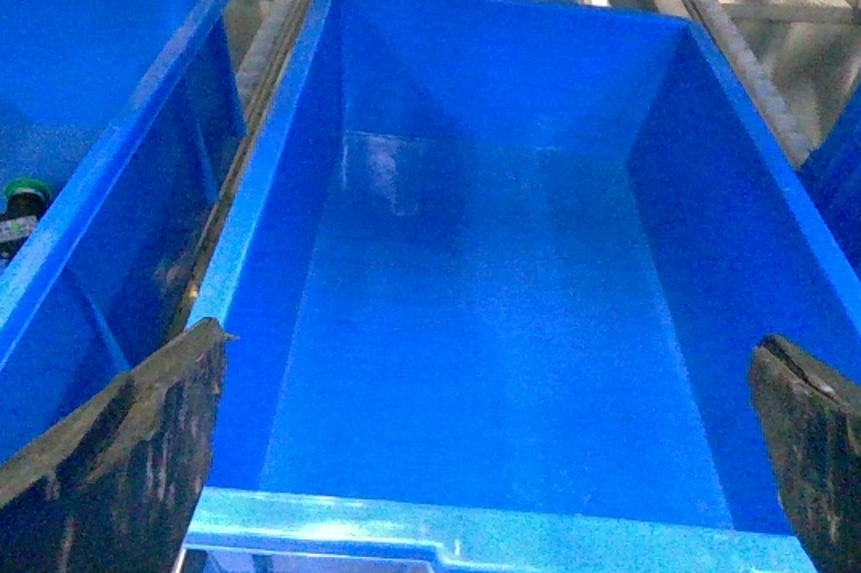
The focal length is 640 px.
### Is the blue plastic crate seen at column 5, row 335 within a radius of 330 millimetres around the gripper fingertips? Return JSON.
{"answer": true}

